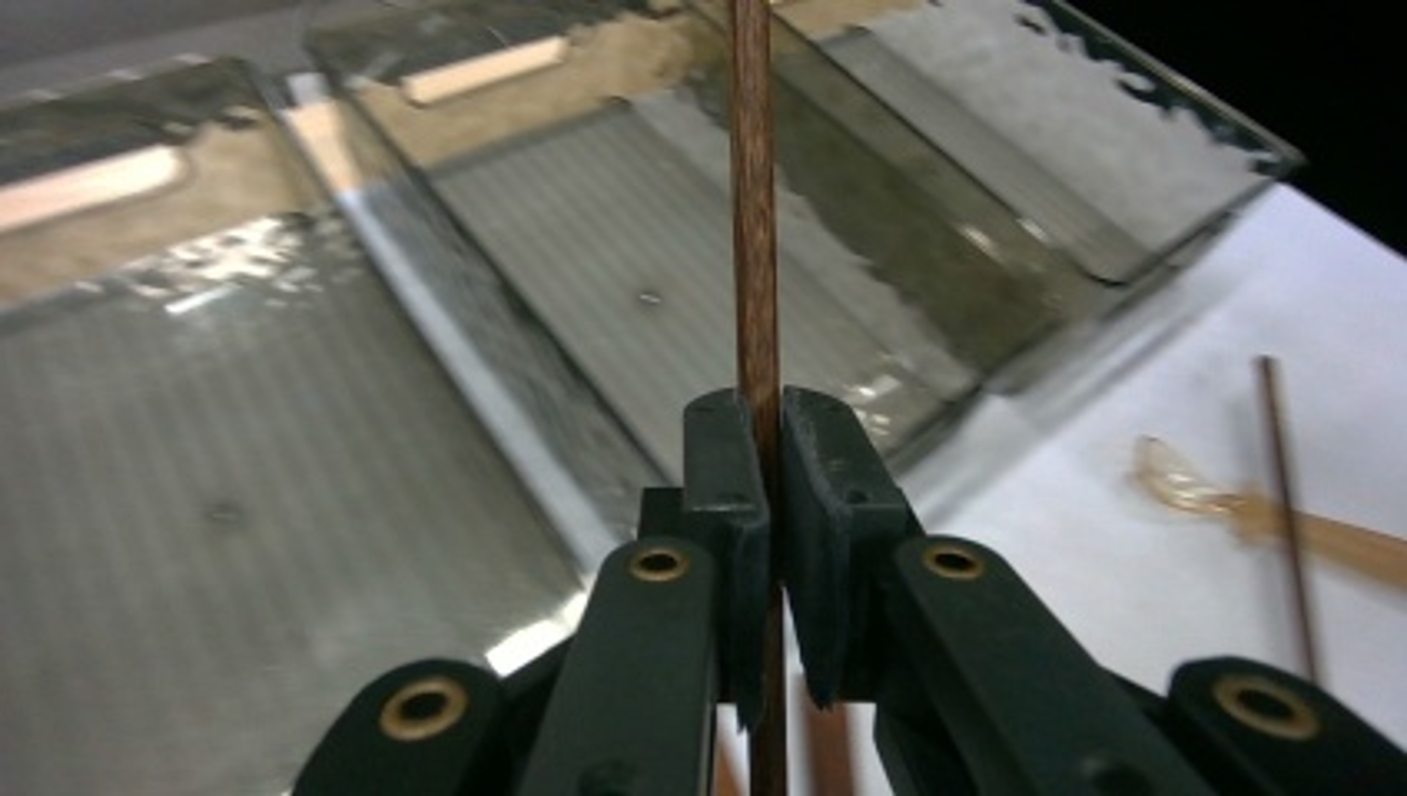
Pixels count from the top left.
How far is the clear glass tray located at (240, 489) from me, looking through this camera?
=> Maybe 24.7 cm.
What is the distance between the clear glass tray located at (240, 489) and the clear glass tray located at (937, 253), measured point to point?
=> Just about 26.7 cm.
